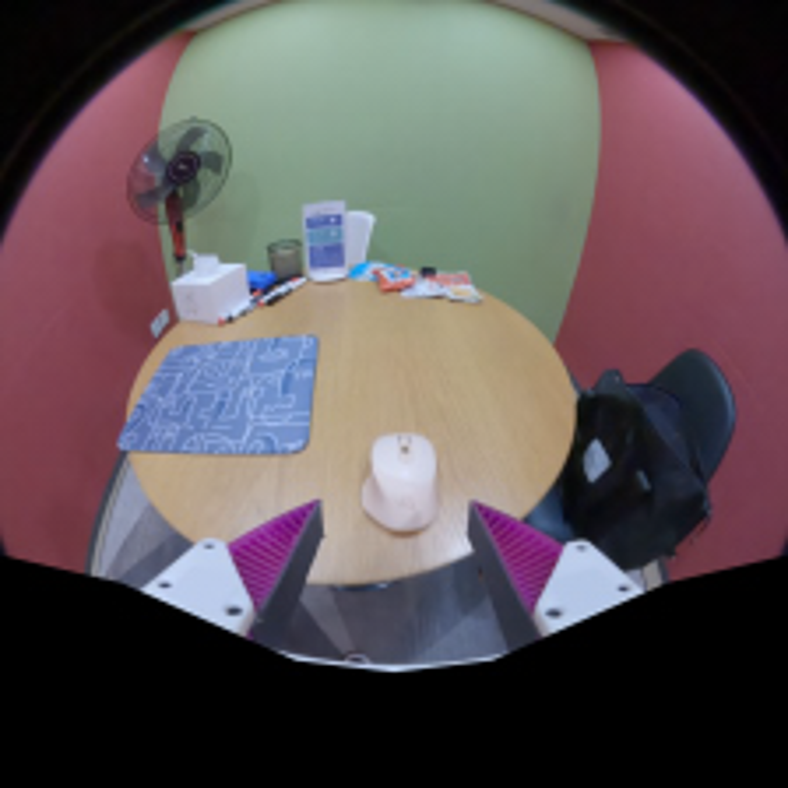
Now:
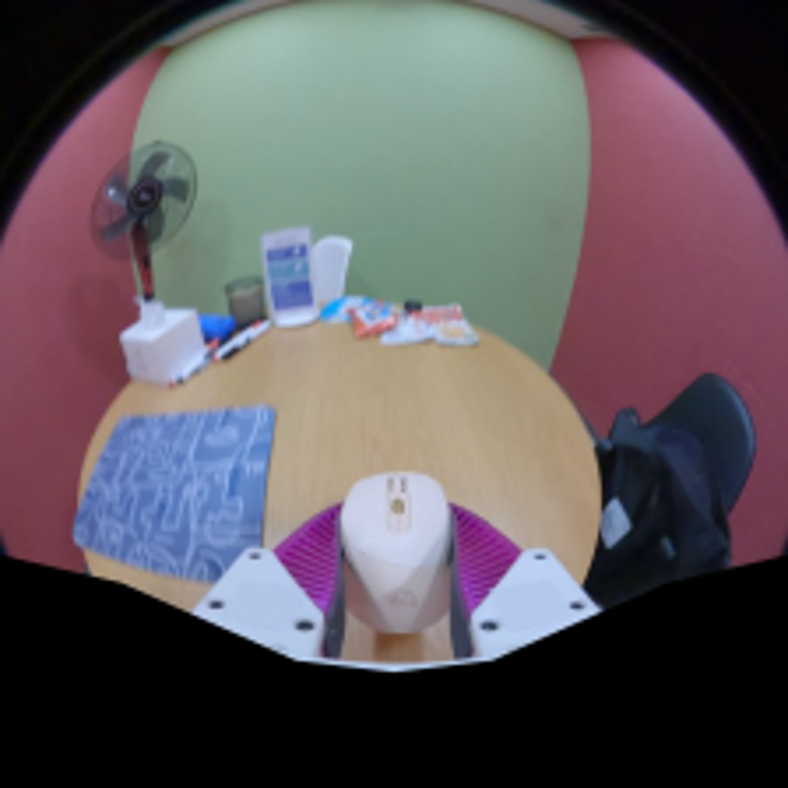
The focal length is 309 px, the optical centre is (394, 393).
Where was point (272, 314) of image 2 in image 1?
[308, 272]
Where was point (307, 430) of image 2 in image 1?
[345, 352]
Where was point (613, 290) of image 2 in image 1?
[615, 274]
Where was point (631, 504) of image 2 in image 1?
[610, 444]
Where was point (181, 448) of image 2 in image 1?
[236, 364]
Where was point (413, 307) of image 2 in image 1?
[428, 272]
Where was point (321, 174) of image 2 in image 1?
[347, 154]
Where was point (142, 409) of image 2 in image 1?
[194, 341]
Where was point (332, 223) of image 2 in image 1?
[355, 198]
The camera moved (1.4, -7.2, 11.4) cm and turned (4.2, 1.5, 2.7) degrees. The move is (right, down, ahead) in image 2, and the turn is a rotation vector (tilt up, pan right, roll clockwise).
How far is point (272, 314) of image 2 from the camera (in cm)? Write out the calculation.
Same point in image 1: (308, 272)
Lens distortion: too large to triangulate
Estimated depth ~ 60.2 cm
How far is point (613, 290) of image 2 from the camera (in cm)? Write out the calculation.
Same point in image 1: (615, 274)
Lens distortion: too large to triangulate
Estimated depth ~ 113.7 cm
